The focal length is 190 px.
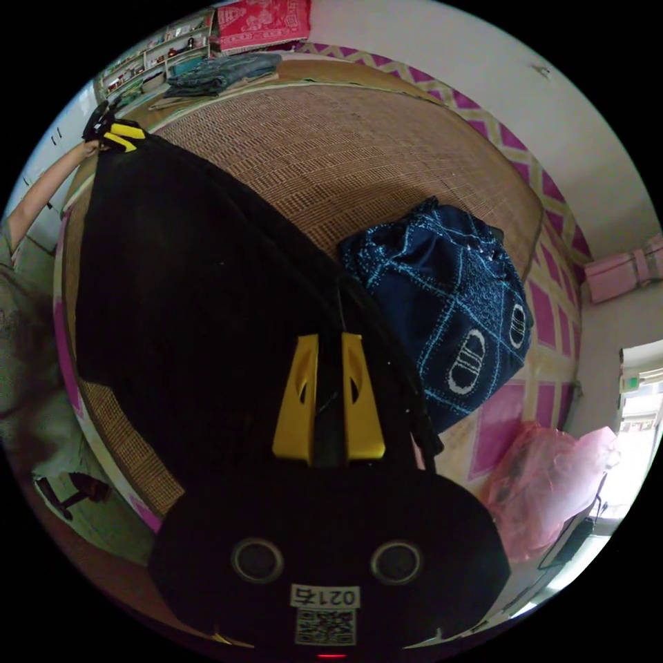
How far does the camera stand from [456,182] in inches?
16.23

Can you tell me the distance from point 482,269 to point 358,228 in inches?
9.51

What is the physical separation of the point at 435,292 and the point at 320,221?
218 millimetres

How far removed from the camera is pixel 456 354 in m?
0.251

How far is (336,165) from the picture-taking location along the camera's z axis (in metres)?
0.330

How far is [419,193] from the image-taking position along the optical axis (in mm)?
360

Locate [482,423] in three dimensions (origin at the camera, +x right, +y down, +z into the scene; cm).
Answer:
(29.8, 16.9, 29.7)

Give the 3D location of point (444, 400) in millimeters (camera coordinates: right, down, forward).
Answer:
(161, 90, 244)

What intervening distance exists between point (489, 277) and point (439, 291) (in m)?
0.152

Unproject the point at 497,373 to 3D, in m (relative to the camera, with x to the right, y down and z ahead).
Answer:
(0.280, 0.060, 0.256)

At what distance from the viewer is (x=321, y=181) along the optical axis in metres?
0.313

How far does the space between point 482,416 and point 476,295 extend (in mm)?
234

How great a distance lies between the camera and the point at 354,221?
12.10 inches

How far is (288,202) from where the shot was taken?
29.1 centimetres

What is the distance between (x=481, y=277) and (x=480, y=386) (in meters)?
0.189

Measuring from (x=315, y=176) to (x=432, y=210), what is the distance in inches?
9.40

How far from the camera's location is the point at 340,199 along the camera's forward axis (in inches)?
12.28

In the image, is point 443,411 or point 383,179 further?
point 383,179

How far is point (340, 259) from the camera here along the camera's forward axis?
0.269 m

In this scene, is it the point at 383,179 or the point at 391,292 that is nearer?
the point at 391,292
